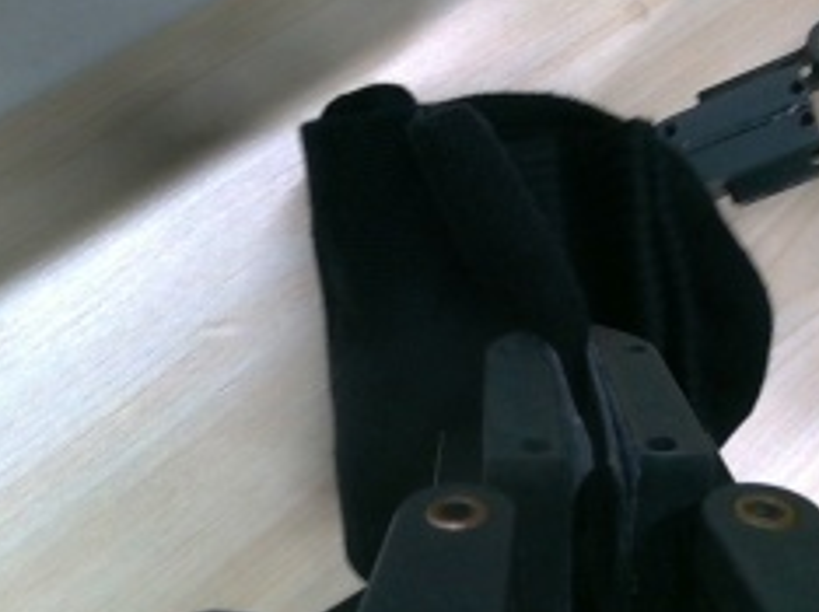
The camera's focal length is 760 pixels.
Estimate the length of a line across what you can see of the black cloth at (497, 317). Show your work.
True size ≈ 8.8 cm
Edge pixels: (330, 334), (766, 290)
Size in pixels = √((766 - 330)² + (334 - 290)²) = 438 px
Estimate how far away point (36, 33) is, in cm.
12.5
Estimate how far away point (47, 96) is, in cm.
14.6
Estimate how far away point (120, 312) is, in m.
0.149
